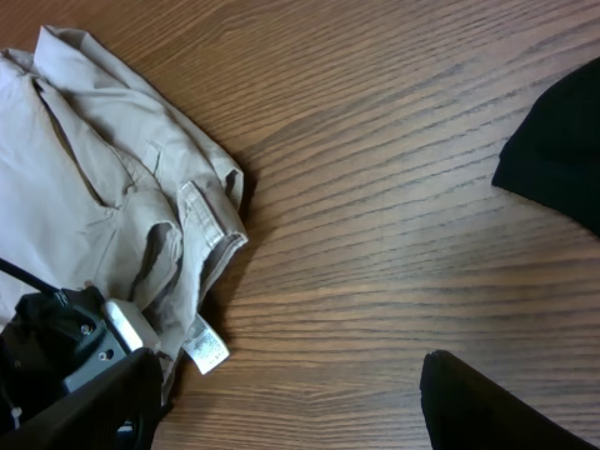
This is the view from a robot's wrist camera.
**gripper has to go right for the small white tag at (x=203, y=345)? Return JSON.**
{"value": false}

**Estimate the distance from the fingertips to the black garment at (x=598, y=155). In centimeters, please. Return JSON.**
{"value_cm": 20.3}

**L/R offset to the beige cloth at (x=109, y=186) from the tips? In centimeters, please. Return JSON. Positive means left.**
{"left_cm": 14.1}

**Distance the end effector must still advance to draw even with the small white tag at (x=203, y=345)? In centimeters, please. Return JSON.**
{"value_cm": 18.1}

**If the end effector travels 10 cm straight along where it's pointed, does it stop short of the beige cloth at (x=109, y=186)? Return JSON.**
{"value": true}

